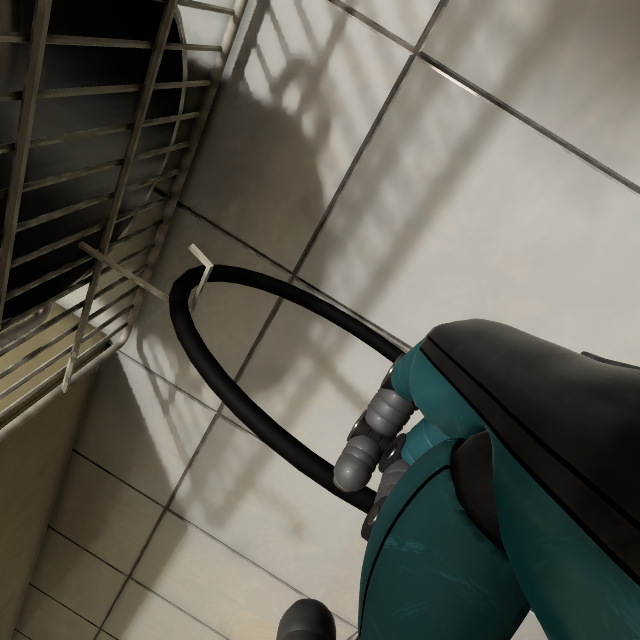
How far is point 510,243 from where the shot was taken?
37.7 centimetres

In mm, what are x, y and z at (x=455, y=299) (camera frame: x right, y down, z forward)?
(112, -17, 409)

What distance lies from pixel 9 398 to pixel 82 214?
180mm

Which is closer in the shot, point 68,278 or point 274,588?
point 68,278

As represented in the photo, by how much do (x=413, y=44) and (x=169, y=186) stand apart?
0.761 ft

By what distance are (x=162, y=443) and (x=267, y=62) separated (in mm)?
435

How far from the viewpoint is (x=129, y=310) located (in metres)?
0.52

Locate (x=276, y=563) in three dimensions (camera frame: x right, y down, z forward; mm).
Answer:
(-56, 312, 635)

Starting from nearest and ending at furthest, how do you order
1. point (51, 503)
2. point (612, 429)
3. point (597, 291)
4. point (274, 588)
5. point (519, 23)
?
1. point (612, 429)
2. point (519, 23)
3. point (597, 291)
4. point (274, 588)
5. point (51, 503)

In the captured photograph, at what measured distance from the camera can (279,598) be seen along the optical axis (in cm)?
66.6

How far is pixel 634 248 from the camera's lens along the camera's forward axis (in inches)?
13.95

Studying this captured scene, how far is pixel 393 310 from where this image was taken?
430 millimetres

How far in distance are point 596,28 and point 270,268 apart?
0.29 m

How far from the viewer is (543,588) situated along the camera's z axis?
6.5 cm

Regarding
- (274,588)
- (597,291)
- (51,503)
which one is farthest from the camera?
(51,503)

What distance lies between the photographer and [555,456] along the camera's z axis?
6.7 cm

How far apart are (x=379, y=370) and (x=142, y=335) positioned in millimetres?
254

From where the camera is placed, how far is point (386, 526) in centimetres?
9.1

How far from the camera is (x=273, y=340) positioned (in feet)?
1.58

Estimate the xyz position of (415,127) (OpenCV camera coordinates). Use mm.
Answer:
(69, -139, 359)

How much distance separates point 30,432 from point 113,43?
397 mm

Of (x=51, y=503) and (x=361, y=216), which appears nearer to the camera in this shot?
(x=361, y=216)

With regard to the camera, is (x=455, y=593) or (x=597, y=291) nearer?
(x=455, y=593)
